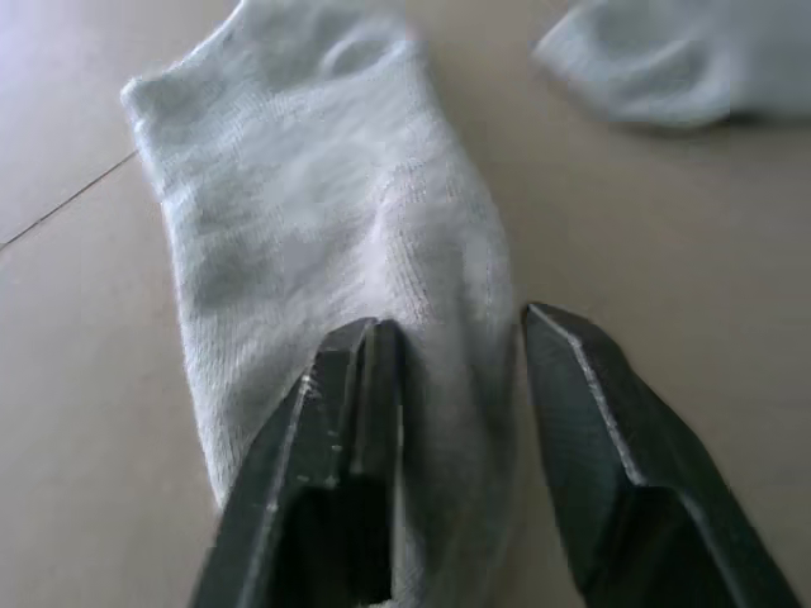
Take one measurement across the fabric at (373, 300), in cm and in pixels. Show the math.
Real size ≈ 7.6 cm
Opposite edges: (182, 344), (508, 270)
Size in the image = √((508 - 182)² + (344 - 270)²) = 334 px
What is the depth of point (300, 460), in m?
0.060
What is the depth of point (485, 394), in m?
0.092
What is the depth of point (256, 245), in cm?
12.6
